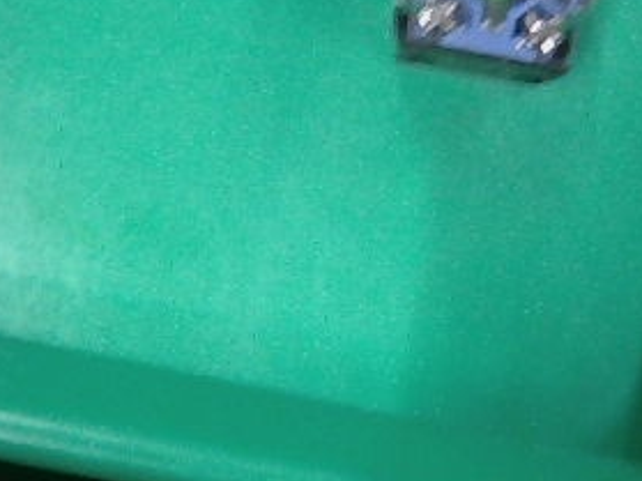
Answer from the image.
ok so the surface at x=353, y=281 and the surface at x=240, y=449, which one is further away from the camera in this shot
The surface at x=353, y=281 is further.
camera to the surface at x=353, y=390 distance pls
I'd estimate 0.268 m.
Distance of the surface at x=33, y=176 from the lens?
Its depth is about 0.263 m.
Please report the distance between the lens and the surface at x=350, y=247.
I'd estimate 0.268 m.
